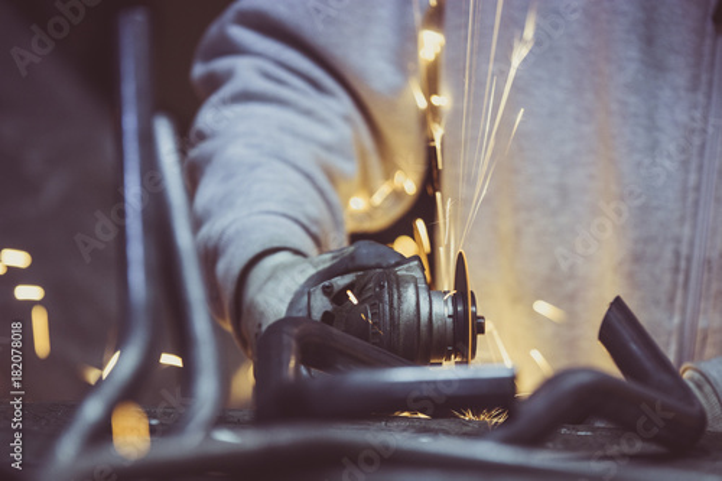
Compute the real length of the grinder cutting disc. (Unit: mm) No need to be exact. 117 mm.
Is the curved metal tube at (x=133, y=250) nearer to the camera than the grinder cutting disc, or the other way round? The curved metal tube.
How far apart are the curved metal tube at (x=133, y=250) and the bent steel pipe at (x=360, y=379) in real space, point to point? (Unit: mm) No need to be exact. 198 mm.
